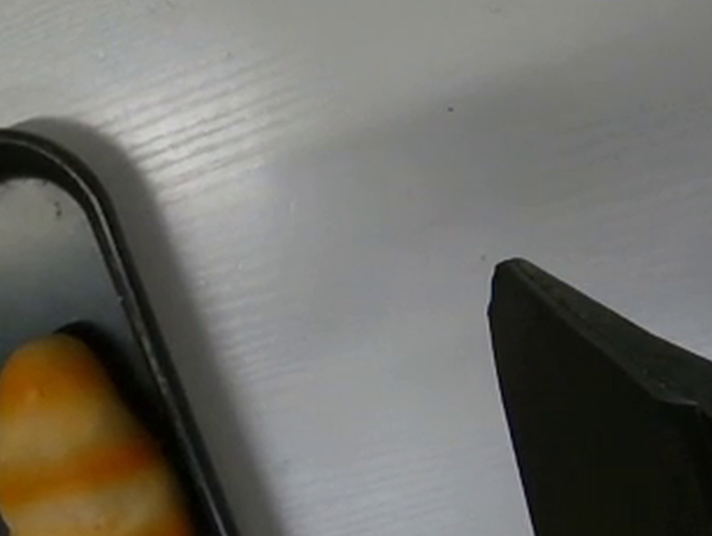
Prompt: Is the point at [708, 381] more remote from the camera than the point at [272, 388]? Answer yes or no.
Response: no

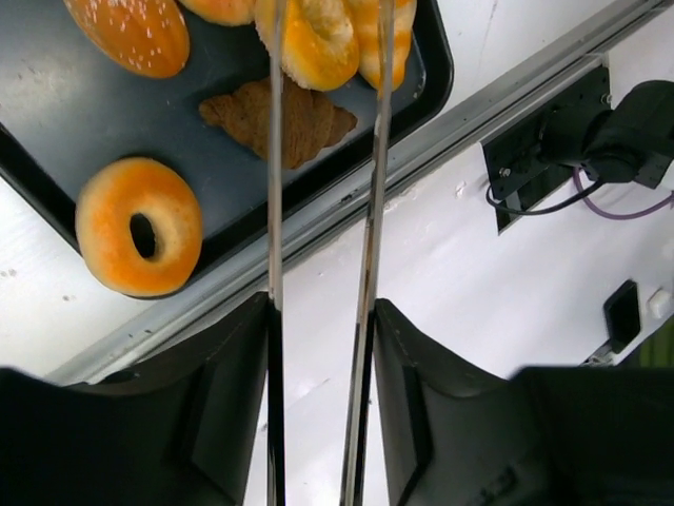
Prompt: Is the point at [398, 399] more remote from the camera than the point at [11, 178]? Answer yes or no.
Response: no

